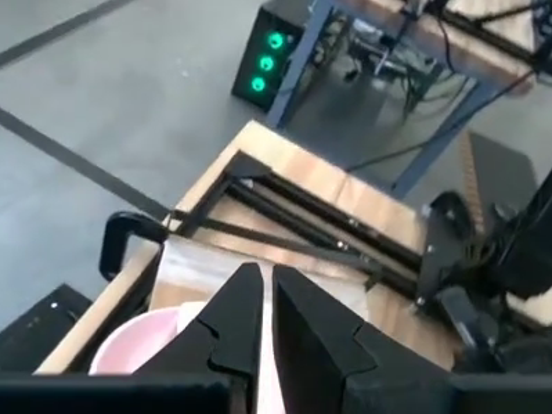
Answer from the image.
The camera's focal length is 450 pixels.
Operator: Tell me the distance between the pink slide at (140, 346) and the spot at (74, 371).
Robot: 17.5 centimeters
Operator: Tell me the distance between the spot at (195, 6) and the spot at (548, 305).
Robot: 276.6 centimeters
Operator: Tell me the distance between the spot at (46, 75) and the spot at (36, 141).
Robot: 45.5 centimeters
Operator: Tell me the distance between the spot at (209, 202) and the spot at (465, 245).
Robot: 37.8 centimeters
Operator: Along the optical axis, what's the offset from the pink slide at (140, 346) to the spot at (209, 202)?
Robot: About 32.1 centimeters.
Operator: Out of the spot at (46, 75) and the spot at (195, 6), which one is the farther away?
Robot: I'd go with the spot at (195, 6).
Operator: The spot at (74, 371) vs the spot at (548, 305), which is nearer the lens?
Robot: The spot at (74, 371) is nearer the lens.
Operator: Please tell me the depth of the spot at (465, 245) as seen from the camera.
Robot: About 68.1 centimeters from the camera.
